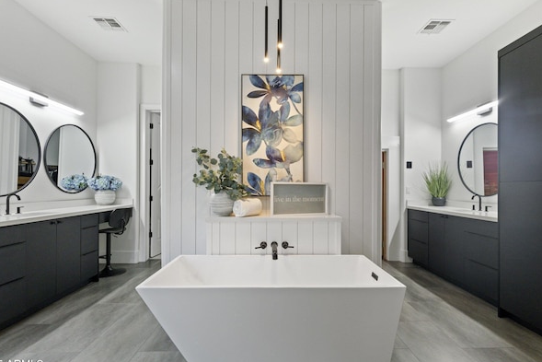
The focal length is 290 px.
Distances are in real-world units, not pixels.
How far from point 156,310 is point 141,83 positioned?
12.2 ft

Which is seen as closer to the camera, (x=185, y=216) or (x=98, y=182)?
(x=185, y=216)

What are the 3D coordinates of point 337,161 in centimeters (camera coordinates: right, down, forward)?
(65, -19, 281)

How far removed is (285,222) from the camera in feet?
7.93

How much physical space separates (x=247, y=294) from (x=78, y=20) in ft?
11.6

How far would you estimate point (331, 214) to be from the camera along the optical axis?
2.65m

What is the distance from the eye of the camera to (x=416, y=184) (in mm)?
4234

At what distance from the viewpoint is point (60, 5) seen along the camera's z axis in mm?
2959

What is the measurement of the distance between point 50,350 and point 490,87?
4.96 metres

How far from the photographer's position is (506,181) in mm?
2440

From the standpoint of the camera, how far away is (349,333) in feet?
5.35

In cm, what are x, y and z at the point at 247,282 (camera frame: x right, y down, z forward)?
(-19, 82, 229)

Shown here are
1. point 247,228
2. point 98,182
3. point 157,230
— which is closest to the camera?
point 247,228

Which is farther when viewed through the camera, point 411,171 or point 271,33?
point 411,171

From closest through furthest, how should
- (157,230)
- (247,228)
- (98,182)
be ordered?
(247,228)
(98,182)
(157,230)

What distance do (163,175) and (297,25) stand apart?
1.96 m

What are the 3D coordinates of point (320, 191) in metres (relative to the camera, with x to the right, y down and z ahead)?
(0.46, 0.09, 2.63)

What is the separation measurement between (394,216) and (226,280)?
3026 mm

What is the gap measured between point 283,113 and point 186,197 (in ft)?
4.07

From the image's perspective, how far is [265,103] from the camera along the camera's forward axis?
278 centimetres

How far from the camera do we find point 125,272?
12.3 ft

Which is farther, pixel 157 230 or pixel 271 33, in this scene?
pixel 157 230

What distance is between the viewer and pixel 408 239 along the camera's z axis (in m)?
4.24
